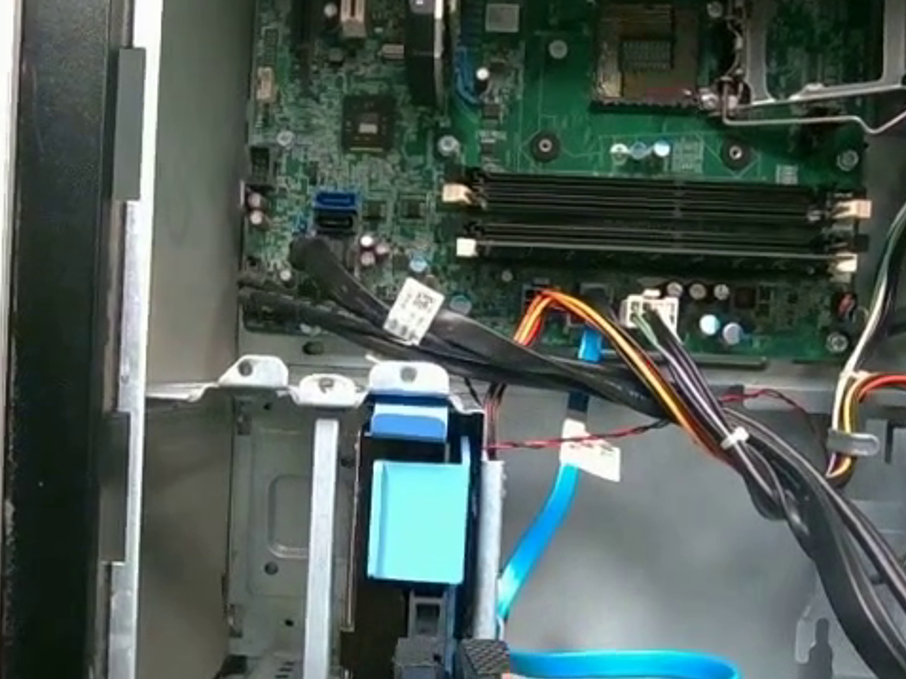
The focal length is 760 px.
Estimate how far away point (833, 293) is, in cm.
29.3
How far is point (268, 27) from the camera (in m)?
0.305
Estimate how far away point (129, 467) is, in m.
0.158
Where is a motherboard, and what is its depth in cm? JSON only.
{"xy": [507, 109], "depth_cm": 30.1}
